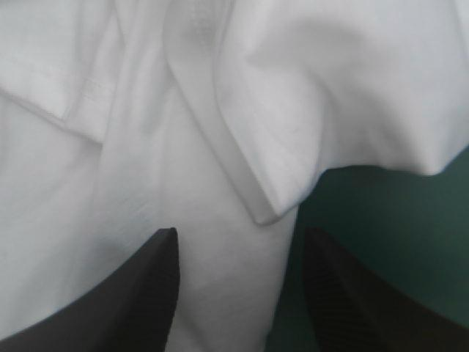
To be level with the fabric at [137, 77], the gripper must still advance 4.4 centimeters.
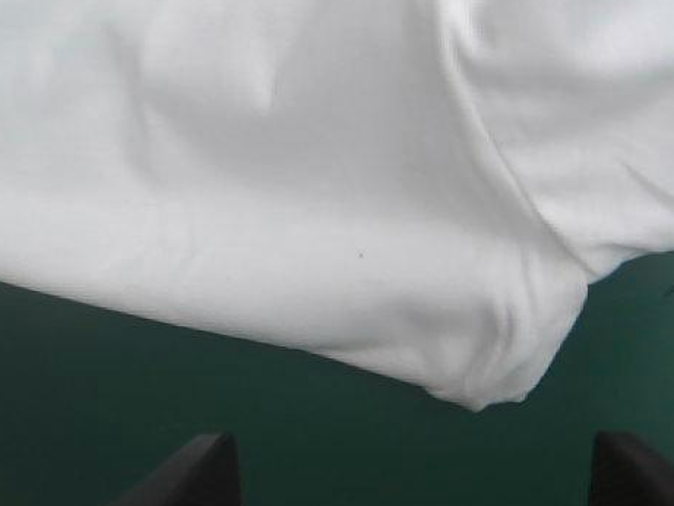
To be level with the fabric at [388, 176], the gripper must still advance 9.2 centimeters.
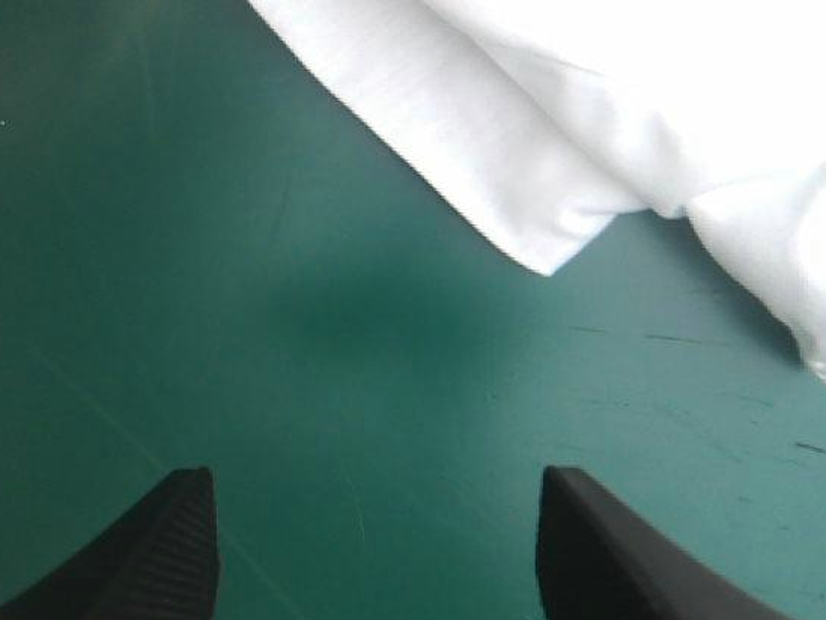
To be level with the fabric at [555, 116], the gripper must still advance 8.9 centimeters.
